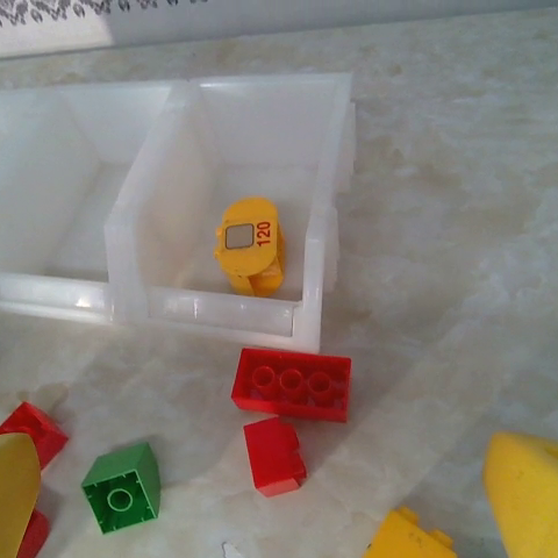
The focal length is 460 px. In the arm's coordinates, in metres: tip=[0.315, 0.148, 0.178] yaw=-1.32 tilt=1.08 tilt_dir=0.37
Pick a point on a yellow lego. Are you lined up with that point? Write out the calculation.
Yellow lego: pixel (250, 250)
Spot straight below the gripper: (332, 542)
Error right in the picture ~ -0.034 m
Error up in the picture ~ 0.162 m
Picture right, in the arm's axes = (cos(yaw), sin(yaw)) = (cos(-1.32), sin(-1.32)) = (0.248, -0.969)
Picture up, in the arm's axes = (-sin(yaw), cos(yaw)) = (0.969, 0.248)
Move = error right * picture right + error up * picture up = -0.034 * (0.248, -0.969) + 0.162 * (0.969, 0.248) = (0.149, 0.073) m
Target = tip + move = (0.315, 0.148) + (0.149, 0.073) = (0.464, 0.221) m
Length of the move = sqrt(0.149**2 + 0.073**2) = 0.166 m
Lined up (within 0.02 m)? 0.166 >= 0.02, so no
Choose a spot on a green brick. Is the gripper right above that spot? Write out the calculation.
Green brick: pixel (121, 485)
Spot straight below the gripper: (332, 542)
Error right in the picture ~ -0.107 m
Error up in the picture ~ 0.027 m
Picture right, in the arm's axes = (cos(yaw), sin(yaw)) = (cos(-1.32), sin(-1.32)) = (0.248, -0.969)
Picture up, in the arm's axes = (-sin(yaw), cos(yaw)) = (0.969, 0.248)
Move = error right * picture right + error up * picture up = -0.107 * (0.248, -0.969) + 0.027 * (0.969, 0.248) = (0.000, 0.110) m
Target = tip + move = (0.315, 0.148) + (0.000, 0.110) = (0.315, 0.258) m
Length of the move = sqrt(0.000**2 + 0.110**2) = 0.110 m
Lined up (within 0.02 m)? 0.110 >= 0.02, so no
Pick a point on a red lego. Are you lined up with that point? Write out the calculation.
Red lego: pixel (291, 384)
Spot straight below the gripper: (332, 542)
Error right in the picture ~ -0.015 m
Error up in the picture ~ 0.079 m
Picture right, in the arm's axes = (cos(yaw), sin(yaw)) = (cos(-1.32), sin(-1.32)) = (0.248, -0.969)
Picture up, in the arm's axes = (-sin(yaw), cos(yaw)) = (0.969, 0.248)
Move = error right * picture right + error up * picture up = -0.015 * (0.248, -0.969) + 0.079 * (0.969, 0.248) = (0.073, 0.034) m
Target = tip + move = (0.315, 0.148) + (0.073, 0.034) = (0.388, 0.182) m
Length of the move = sqrt(0.073**2 + 0.034**2) = 0.081 m
Lined up (within 0.02 m)? 0.081 >= 0.02, so no
